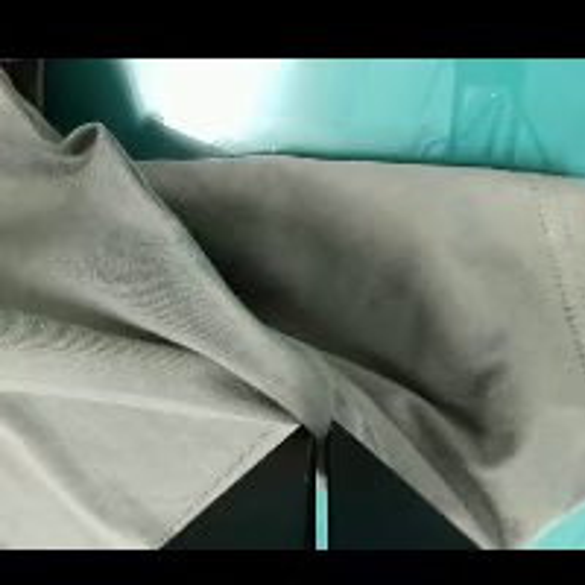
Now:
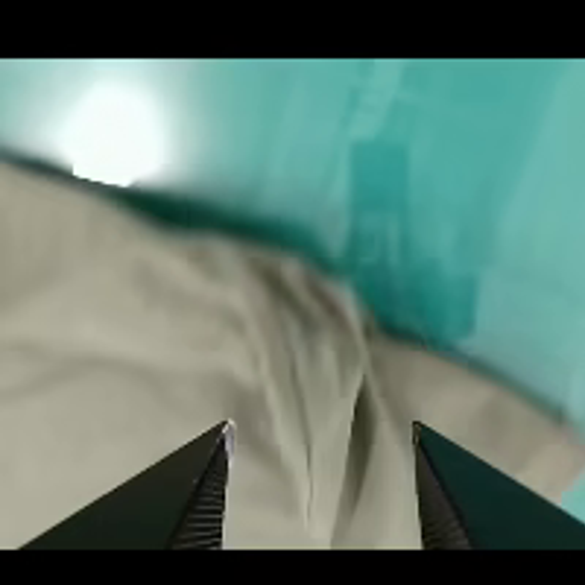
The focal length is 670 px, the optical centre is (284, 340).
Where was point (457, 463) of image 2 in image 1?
on the gripper
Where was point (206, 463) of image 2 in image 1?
on the gripper
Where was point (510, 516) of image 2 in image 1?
on the gripper
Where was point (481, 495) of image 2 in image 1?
on the gripper
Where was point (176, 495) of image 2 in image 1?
on the gripper
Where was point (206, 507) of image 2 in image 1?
on the gripper
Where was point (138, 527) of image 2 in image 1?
on the gripper
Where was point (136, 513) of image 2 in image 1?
on the gripper
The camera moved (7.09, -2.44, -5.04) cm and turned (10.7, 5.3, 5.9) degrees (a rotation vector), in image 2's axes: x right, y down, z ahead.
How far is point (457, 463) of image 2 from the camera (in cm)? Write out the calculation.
Same point in image 1: it moves with the camera, so can't triangulate
Depth by eye ≈ 13.7 cm
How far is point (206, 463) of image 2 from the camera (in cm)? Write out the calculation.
Same point in image 1: it moves with the camera, so can't triangulate
Depth by eye ≈ 14.0 cm
